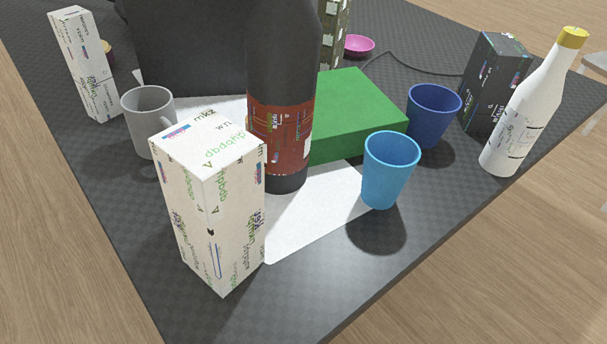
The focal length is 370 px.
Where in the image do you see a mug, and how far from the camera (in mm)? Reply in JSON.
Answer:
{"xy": [147, 120], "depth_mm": 523}

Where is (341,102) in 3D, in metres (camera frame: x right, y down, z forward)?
(0.065, -0.118, 0.627)

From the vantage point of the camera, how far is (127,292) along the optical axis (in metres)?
1.08

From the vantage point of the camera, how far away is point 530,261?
49.53 inches

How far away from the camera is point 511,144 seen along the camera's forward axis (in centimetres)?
56.2

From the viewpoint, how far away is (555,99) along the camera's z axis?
19.94 inches

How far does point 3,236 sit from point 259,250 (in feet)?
3.91

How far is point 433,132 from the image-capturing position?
2.007 feet

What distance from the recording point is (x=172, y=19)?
0.60 m

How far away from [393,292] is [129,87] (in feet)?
3.02

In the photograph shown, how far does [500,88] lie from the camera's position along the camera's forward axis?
24.51 inches

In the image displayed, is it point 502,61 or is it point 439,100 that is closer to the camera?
point 502,61

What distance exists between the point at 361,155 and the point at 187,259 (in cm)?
32.5

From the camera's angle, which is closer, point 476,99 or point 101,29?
point 476,99

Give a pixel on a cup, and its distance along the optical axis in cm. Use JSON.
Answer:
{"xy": [385, 175], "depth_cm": 47.6}

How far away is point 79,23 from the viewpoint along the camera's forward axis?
0.53 metres

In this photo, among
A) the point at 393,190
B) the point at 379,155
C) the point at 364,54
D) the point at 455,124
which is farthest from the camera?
the point at 364,54

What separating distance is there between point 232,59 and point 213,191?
0.43m

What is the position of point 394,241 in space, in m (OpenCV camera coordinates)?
(0.123, 0.093, 0.497)
